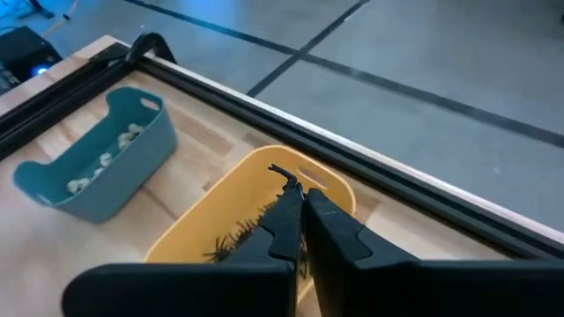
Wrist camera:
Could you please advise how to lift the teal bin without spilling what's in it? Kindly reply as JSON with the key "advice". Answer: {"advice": "Grip it securely, keep it level, and lift it slowly so the pale pieces inside don't tip out."}
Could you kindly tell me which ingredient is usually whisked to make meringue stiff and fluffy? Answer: Egg whites
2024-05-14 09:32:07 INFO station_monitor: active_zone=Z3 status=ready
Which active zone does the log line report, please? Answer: Z3
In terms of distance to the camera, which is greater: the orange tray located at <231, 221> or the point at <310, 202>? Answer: orange tray located at <231, 221>
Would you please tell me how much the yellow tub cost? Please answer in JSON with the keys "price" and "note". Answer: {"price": null, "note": "I'm sorry, the price can't be told from the photo."}
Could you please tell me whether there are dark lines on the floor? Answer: Yes, there are.
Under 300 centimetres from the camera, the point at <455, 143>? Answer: yep
